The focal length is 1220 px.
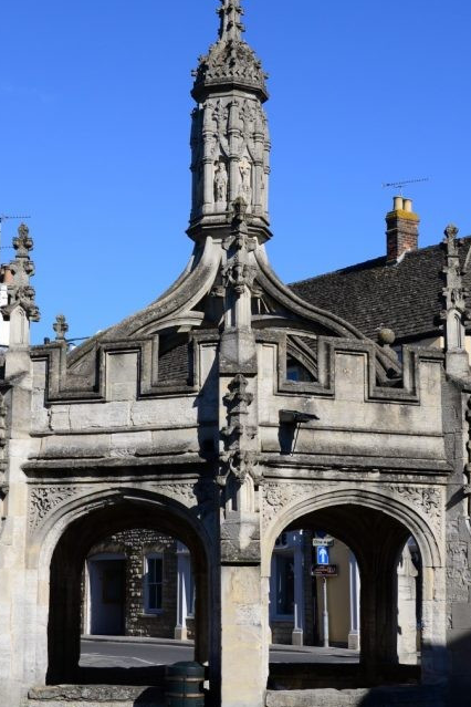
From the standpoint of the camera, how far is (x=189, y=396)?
1368cm

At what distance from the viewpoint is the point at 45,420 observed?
14.3 meters

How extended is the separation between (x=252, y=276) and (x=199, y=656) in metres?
5.42

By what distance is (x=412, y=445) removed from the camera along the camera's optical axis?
14.2 meters

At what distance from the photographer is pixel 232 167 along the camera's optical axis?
1613 cm

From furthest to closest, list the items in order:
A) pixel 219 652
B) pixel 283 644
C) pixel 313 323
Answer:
1. pixel 283 644
2. pixel 313 323
3. pixel 219 652

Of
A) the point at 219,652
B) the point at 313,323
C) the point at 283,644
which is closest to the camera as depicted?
the point at 219,652

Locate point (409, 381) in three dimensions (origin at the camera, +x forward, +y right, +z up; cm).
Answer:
(1438, 205, -33)

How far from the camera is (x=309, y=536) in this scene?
35.7m

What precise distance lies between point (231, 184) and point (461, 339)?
3.66m

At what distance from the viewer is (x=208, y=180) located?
16249 mm

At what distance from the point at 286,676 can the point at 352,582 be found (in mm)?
17334

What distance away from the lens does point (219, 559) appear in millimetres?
12993

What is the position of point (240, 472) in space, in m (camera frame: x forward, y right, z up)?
(12.87, 0.05, -1.26)

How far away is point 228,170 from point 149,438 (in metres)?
4.26

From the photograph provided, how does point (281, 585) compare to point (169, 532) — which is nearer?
point (169, 532)

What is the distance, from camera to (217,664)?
12.9 meters

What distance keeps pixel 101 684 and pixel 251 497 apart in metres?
3.84

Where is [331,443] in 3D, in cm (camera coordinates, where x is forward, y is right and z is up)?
(1376, 108, -101)

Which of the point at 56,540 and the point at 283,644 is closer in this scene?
the point at 56,540

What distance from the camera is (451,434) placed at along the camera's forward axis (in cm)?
1436

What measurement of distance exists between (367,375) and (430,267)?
23814 millimetres
